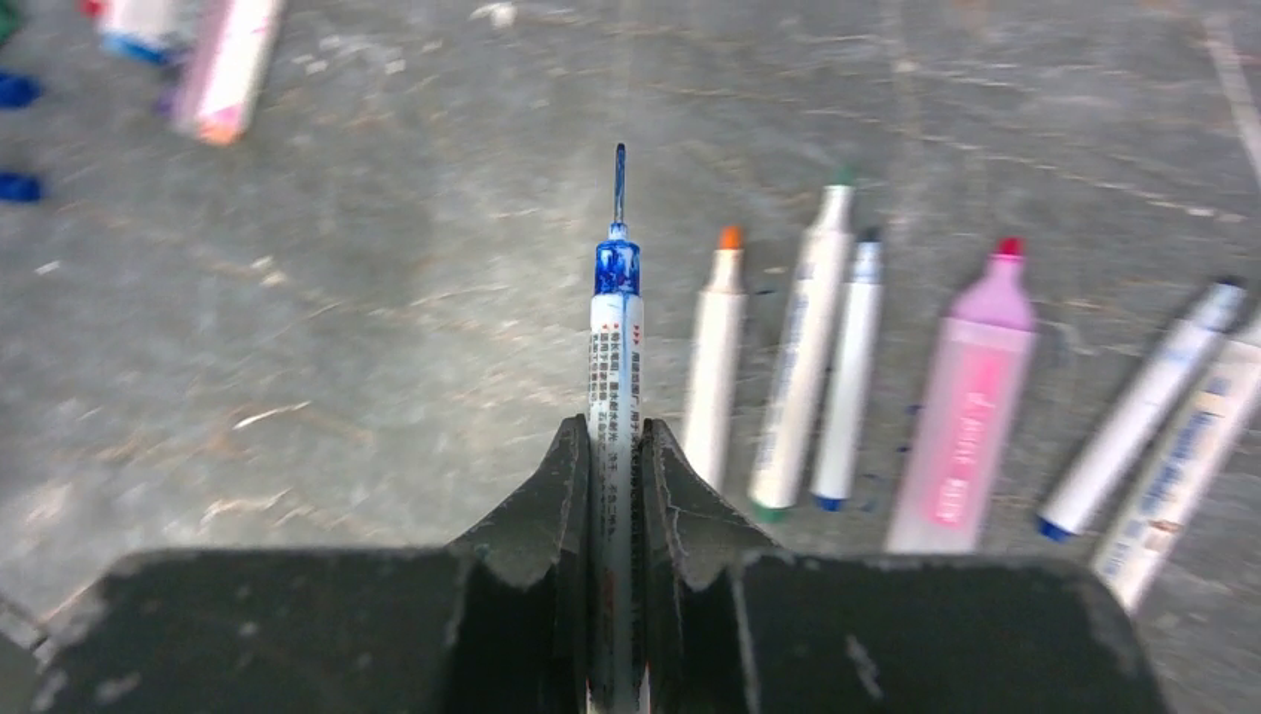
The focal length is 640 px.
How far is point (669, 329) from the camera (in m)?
0.211
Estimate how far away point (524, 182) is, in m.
0.216
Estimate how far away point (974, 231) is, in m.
0.188
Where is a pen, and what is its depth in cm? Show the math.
Pixel: (1101, 464)
Edges: (1049, 537), (1234, 278)
Apparent size = sqrt((1234 - 1049)^2 + (537 - 278)^2) = 318 px
True size ≈ 8.6 cm
Depth = focal length * true size / apparent size = 640 * 8.6 / 318 = 17.3 cm
